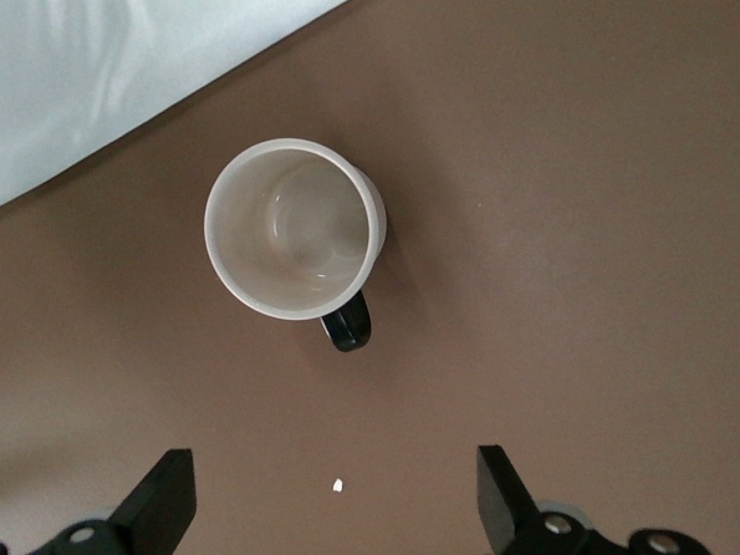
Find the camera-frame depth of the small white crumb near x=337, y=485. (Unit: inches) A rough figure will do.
14 inches.
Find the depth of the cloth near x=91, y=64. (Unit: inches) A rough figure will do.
13 inches.
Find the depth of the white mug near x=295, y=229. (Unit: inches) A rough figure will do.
13 inches.
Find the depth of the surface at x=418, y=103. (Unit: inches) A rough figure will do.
12 inches.
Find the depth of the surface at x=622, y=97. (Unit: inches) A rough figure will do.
12 inches.
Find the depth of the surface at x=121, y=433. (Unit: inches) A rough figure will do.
15 inches.
